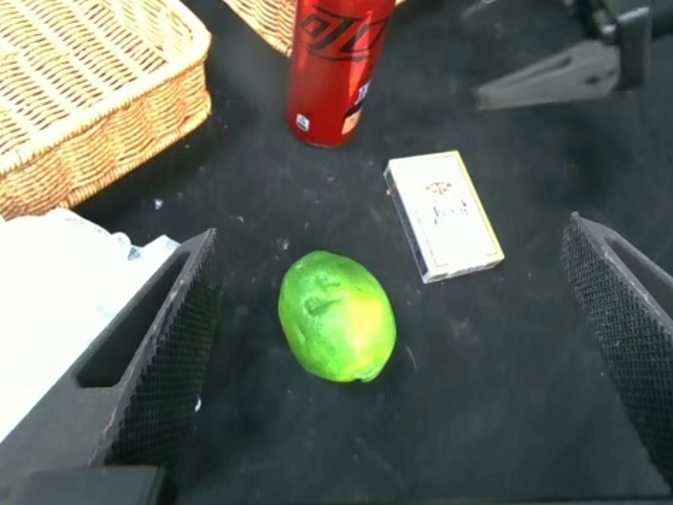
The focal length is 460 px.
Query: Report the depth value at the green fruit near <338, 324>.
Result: The camera sees the green fruit near <338, 324> at a depth of 24.8 centimeters.
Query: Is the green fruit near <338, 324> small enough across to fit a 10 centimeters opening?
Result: Yes.
